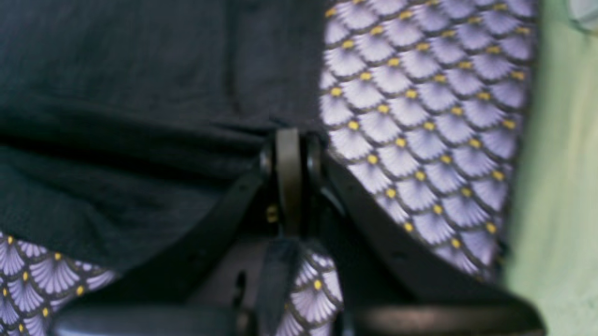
Q: In this picture, how far from the camera is point (167, 292) (mm)?
A: Approximately 47 mm
Q: In this picture, how far from the camera is the fabric @ (141, 69) (mm)?
A: Approximately 186 mm
Q: In this picture, how far from the camera is point (331, 275) (mm)?
A: Approximately 187 mm
Q: In this picture, how far from the camera is point (192, 142) (mm)?
A: Approximately 170 mm
Q: In this picture, how far from the camera is point (160, 241) (mm)?
A: Approximately 165 mm
Q: In this picture, how far from the camera is point (396, 70) (mm)?
A: Approximately 201 mm
Q: From the fabric @ (141, 69), how far is point (331, 275) (mm)?
A: Approximately 204 mm
